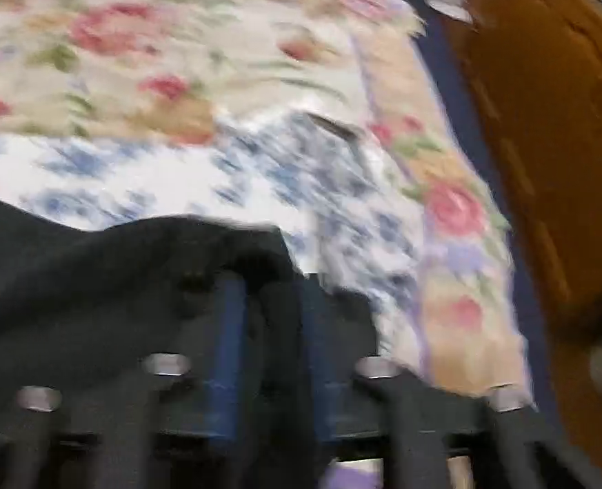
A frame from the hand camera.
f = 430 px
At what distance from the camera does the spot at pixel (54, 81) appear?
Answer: It's 0.681 metres away.
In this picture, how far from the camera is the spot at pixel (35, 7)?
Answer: It's 0.854 metres away.
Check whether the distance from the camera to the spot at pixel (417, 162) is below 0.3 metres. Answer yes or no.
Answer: No
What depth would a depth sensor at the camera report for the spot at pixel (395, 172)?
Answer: Maybe 0.664 metres.
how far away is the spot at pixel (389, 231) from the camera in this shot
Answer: It's about 0.555 metres away.
